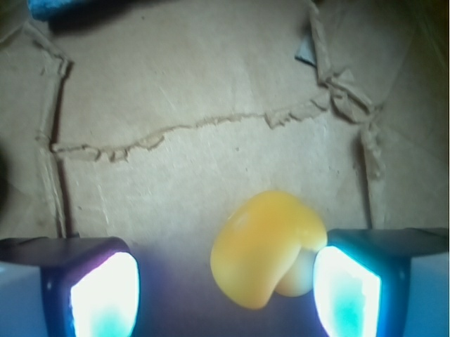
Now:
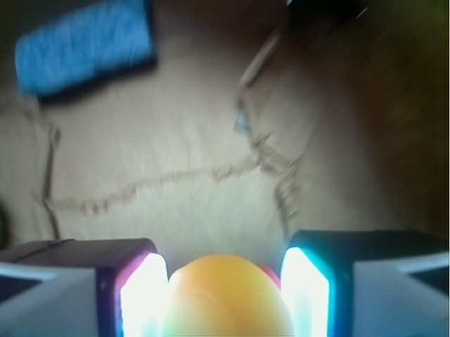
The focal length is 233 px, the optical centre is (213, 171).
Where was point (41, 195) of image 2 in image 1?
[48, 140]
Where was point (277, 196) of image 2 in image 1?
[352, 153]
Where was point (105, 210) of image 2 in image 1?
[126, 161]
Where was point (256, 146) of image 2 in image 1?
[324, 86]
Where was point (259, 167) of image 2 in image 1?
[328, 114]
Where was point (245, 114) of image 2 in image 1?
[309, 42]
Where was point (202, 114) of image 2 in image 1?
[252, 42]
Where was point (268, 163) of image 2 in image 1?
[340, 109]
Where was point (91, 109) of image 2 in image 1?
[110, 36]
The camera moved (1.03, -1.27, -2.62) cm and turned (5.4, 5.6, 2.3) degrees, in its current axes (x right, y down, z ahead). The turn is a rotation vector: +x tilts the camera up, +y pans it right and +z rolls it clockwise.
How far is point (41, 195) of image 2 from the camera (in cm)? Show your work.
Match in image 1: (48, 140)
Lens distortion: too large to triangulate
Depth by eye ≈ 10.7 cm
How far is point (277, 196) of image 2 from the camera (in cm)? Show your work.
Match in image 1: (352, 153)
Lens distortion: small
Corrected for the turn = (352, 153) rotated by (-5.4, -5.6, -2.3) degrees = (322, 171)
Shift in x = 322 - 277 = 45 px
Pixels from centre = 322 - 213 = 109 px
Depth = (focal length · move right - pixels from centre · move ahead) / shift = (233 · 1.03 - 109 · (-2.62)) / 45 = (239.99 - (-285.58)) / 45 = 525.57 / 45 = 11.7 cm
